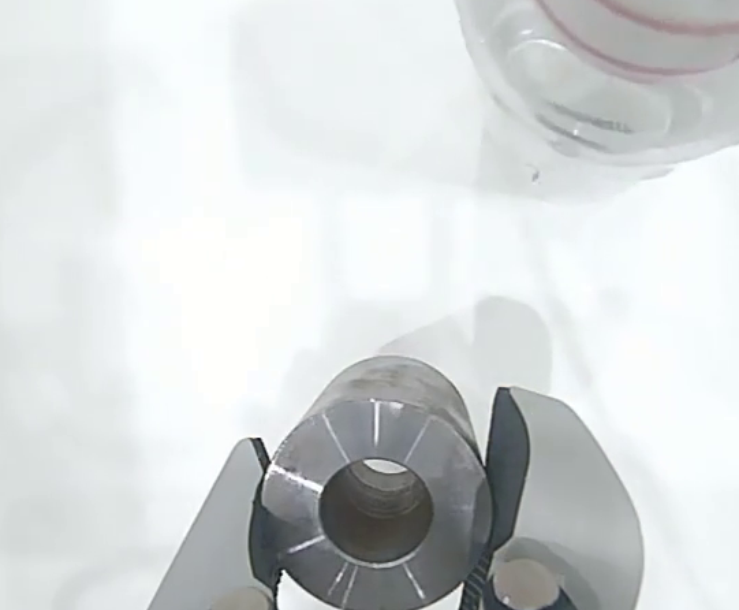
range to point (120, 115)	0.18 m
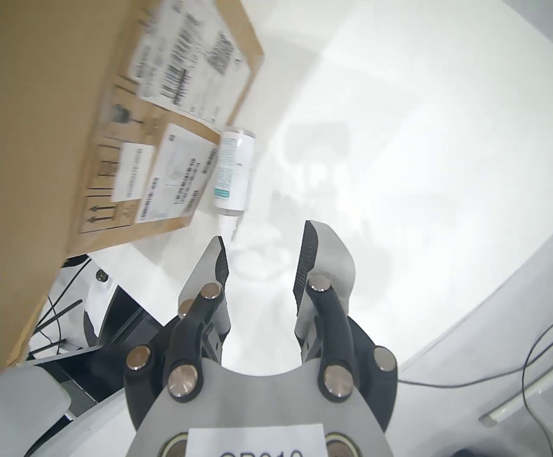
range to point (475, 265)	0.22 m
